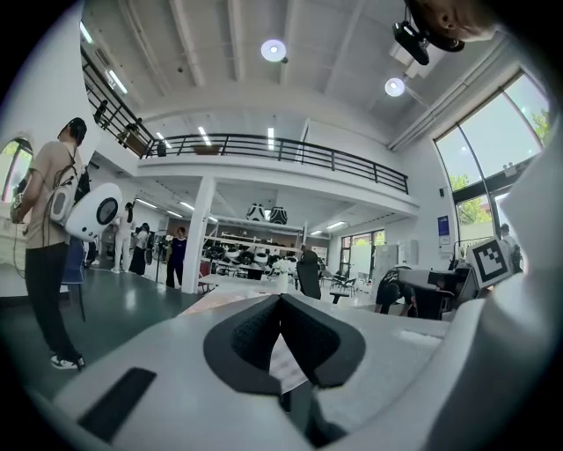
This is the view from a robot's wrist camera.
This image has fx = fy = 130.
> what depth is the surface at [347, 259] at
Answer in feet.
16.8 feet
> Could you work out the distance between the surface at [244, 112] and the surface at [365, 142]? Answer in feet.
14.7 feet
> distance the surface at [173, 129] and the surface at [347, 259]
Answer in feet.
32.9 feet
